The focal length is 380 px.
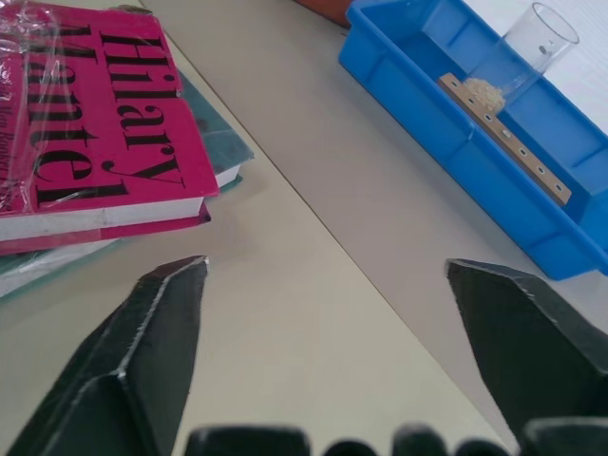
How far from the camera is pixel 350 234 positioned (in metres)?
0.32

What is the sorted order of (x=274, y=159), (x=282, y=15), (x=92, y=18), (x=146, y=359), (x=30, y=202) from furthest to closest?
(x=282, y=15), (x=274, y=159), (x=92, y=18), (x=30, y=202), (x=146, y=359)

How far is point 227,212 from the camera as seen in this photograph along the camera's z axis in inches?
10.82

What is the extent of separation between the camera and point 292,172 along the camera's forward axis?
0.32 meters

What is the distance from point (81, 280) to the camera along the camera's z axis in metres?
0.22

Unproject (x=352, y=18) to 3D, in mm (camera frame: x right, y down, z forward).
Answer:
(56, -221, 388)

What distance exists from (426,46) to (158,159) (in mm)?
468

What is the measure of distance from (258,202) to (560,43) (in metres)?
0.39

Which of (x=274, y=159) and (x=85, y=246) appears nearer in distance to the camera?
(x=85, y=246)

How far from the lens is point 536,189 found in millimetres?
356

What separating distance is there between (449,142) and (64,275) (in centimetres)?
36.1

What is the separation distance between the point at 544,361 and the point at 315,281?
8.46 inches

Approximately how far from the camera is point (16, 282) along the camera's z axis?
0.628 ft

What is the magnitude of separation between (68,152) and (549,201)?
394 mm

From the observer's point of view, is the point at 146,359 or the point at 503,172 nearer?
the point at 146,359

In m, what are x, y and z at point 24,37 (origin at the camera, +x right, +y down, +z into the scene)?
(-0.156, -0.109, 0.210)

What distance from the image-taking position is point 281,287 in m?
0.26

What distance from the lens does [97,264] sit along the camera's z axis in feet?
0.73

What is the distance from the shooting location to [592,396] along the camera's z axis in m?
0.06

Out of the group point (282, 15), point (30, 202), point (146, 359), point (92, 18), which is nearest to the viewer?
point (146, 359)

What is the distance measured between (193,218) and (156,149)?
0.04m

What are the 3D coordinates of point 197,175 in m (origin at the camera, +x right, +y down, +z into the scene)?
(-0.058, -0.031, 0.213)
